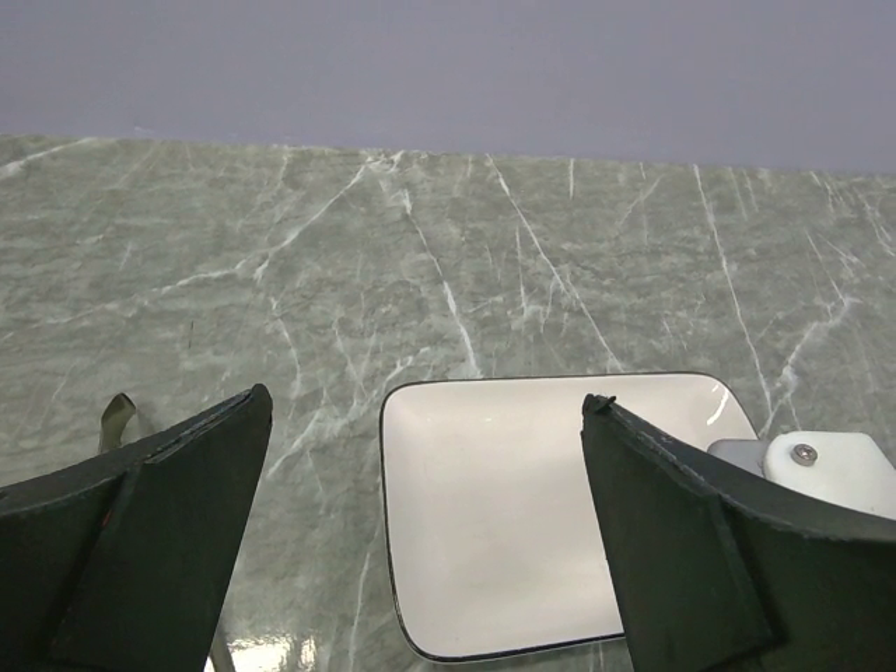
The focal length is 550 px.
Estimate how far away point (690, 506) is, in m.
0.083
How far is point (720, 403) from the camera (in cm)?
37.9
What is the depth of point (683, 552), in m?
0.085
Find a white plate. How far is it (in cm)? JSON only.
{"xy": [496, 546], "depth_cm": 31.0}
